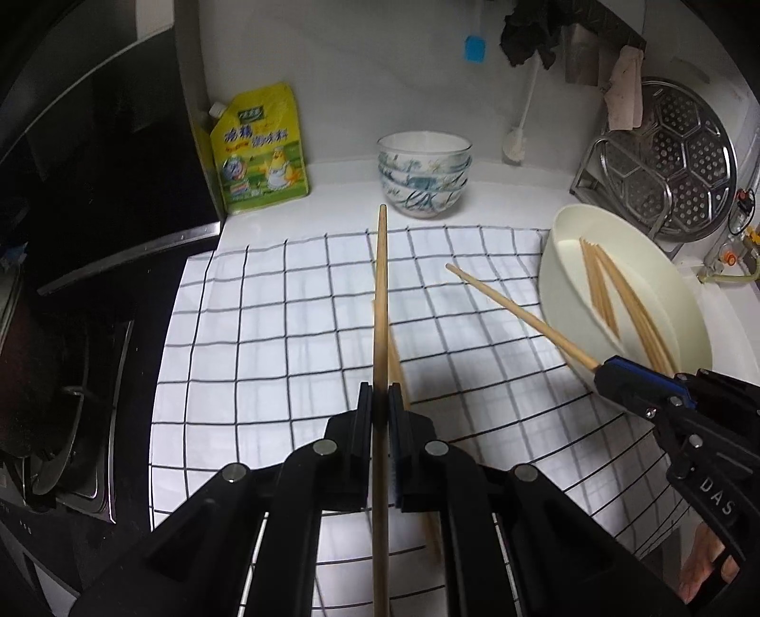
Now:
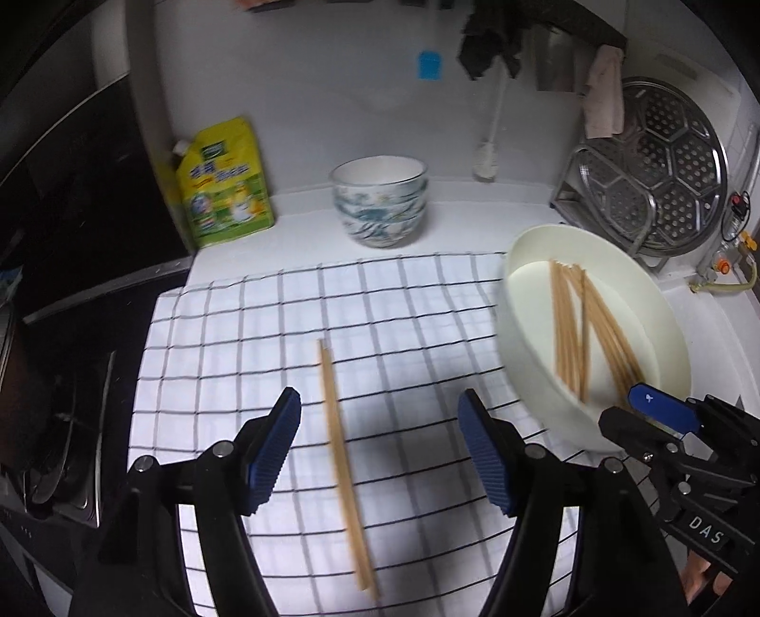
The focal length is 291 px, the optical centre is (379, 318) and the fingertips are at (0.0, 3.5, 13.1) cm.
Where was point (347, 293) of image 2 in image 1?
[398, 257]
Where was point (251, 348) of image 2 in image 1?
[298, 310]
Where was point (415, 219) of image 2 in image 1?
[459, 191]
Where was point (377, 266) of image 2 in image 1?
[425, 234]
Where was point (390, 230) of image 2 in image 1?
[436, 200]
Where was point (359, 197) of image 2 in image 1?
[410, 164]
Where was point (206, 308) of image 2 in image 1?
[243, 271]
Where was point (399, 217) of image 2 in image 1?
[447, 187]
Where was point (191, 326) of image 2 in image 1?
[226, 289]
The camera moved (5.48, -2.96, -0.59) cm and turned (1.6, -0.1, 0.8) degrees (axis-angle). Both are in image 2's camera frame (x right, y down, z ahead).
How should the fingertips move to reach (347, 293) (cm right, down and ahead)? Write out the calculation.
In image 1: (398, 257)
Lens distortion: small
With the camera's turn undone = (398, 257) rotated by (-1.6, 0.1, -0.8) degrees = (398, 265)
Parallax in x = 398 - 347 = 51 px
Pixels from centre = 398 - 379 = 19 px
Depth = (focal length × move right - pixels from centre × move ahead) / parallax = (291 × 5.48 - 19 × (-0.59)) / 51 = (1594.68 - (-11.21)) / 51 = 1605.89 / 51 = 31.5 cm
Right of the camera = (x - centre x) × depth / focal length = (347 - 379) × 31.5 / 291 = -3.5 cm
Down from the camera = (y - centre y) × depth / focal length = (293 - 318) × 31.5 / 291 = -2.7 cm
Offset = (right, down, depth) - fingertips = (-3.5, -2.7, 31.5) - (0.0, 3.5, 13.1) = (-3.5, -6.2, 18.4) cm
Would the fingertips close on that exact spot? no
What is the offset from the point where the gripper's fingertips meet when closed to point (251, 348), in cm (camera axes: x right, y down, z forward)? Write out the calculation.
In image 1: (298, 310)
Lens distortion: too large to triangulate
Depth ≈ 27.8 cm
Right of the camera ≈ -13.2 cm
Down from the camera ≈ 3.0 cm
Offset = (right, down, depth) - fingertips = (-13.2, 3.0, 27.8) - (0.0, 3.5, 13.1) = (-13.2, -0.5, 14.7) cm
Would the fingertips close on that exact spot? no
